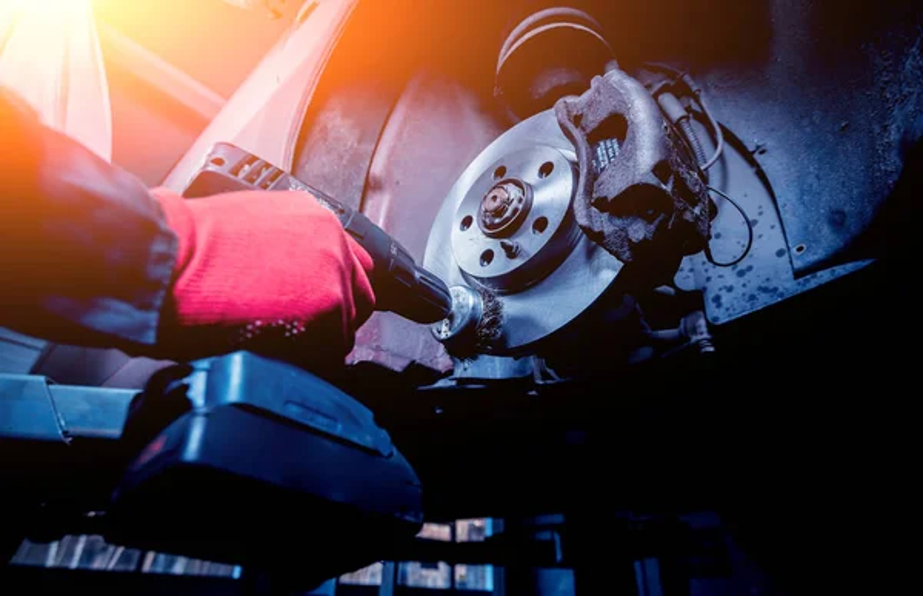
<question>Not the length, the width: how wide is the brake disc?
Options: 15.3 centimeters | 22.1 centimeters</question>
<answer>22.1 centimeters</answer>
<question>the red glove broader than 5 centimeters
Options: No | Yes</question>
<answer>Yes</answer>
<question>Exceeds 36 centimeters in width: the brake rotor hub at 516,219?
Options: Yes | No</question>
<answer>No</answer>
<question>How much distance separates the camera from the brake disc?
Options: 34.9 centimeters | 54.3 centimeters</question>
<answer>54.3 centimeters</answer>
